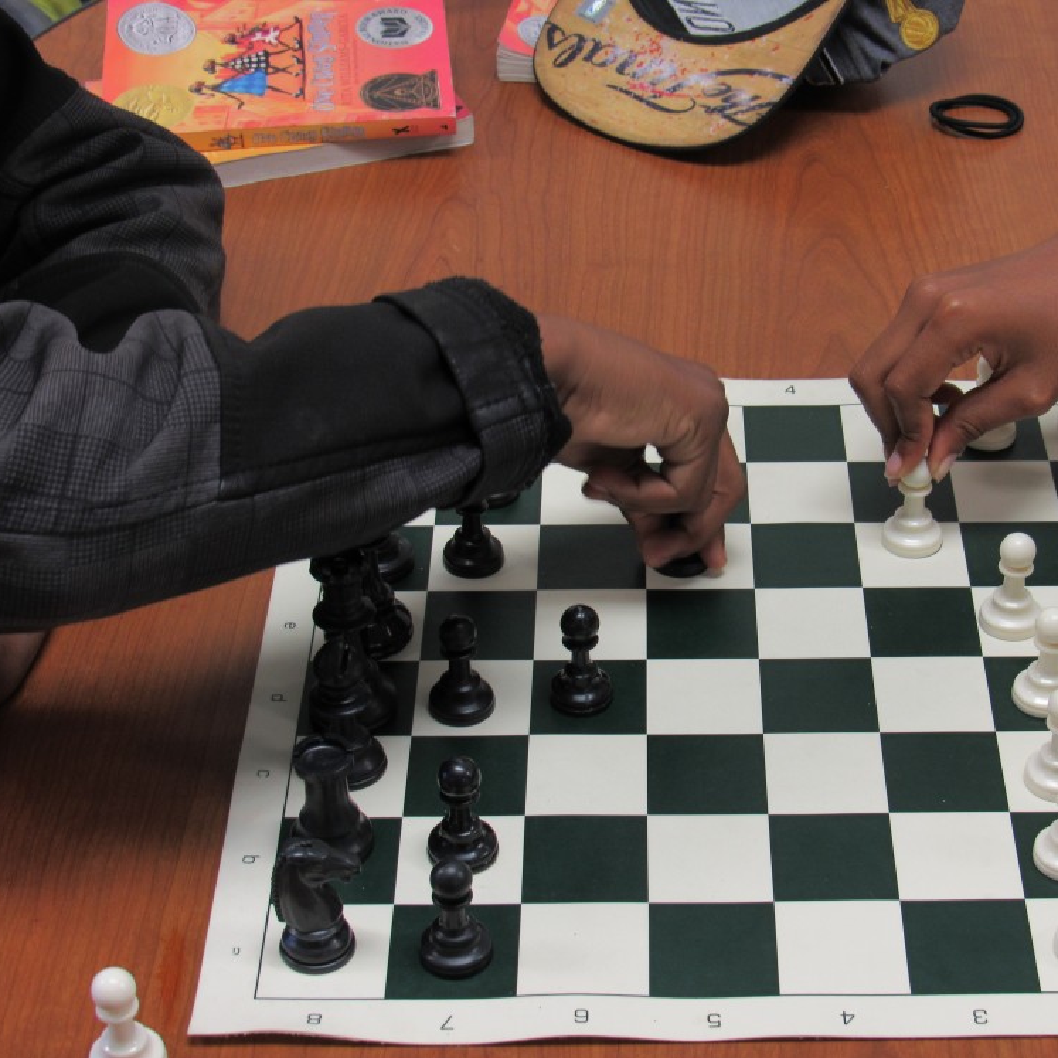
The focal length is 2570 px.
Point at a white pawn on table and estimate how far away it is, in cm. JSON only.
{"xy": [912, 519], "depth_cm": 127.8}
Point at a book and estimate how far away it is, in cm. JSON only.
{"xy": [329, 155], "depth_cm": 152.5}
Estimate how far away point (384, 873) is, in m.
1.111
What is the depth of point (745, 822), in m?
1.131
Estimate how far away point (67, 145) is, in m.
1.338
